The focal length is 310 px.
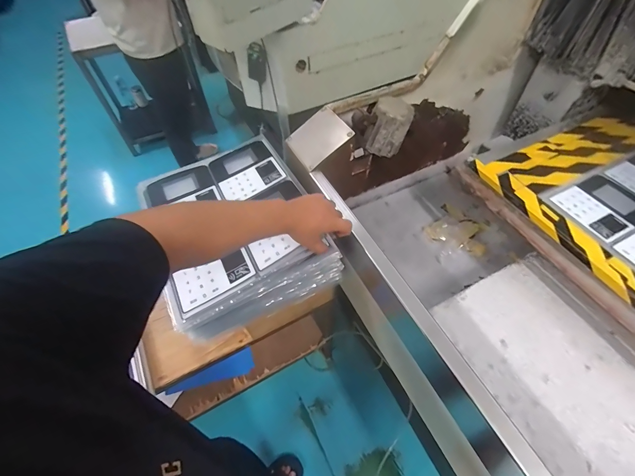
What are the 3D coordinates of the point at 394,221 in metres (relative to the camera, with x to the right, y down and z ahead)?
(0.248, -0.053, 1.001)

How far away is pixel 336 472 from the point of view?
44.34 inches

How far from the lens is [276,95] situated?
1340 mm

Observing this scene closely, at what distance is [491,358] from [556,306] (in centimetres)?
20.3

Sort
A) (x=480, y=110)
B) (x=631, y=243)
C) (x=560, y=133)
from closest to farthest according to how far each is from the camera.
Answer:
(x=631, y=243), (x=560, y=133), (x=480, y=110)

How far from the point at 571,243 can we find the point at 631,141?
46.1 centimetres

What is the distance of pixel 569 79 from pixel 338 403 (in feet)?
4.309

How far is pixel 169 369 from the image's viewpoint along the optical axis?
0.774 metres

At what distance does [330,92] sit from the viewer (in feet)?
4.715

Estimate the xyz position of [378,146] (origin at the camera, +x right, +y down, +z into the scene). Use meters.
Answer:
(0.152, -0.229, 0.773)

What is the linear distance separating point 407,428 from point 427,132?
3.476 ft

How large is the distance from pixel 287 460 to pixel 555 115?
1440 millimetres

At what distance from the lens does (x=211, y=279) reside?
0.585 m

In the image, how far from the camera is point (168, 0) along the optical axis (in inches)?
44.49

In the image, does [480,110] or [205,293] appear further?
[480,110]

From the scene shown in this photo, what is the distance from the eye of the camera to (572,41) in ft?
2.580

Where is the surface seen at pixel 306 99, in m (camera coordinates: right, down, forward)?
(-0.050, -0.624, 1.391)

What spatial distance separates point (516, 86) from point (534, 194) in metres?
0.529

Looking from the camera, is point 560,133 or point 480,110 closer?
point 560,133

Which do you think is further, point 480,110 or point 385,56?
point 385,56

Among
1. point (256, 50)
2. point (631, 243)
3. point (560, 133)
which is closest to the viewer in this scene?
point (631, 243)

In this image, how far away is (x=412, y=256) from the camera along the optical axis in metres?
0.912

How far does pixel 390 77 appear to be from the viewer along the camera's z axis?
1.550 metres
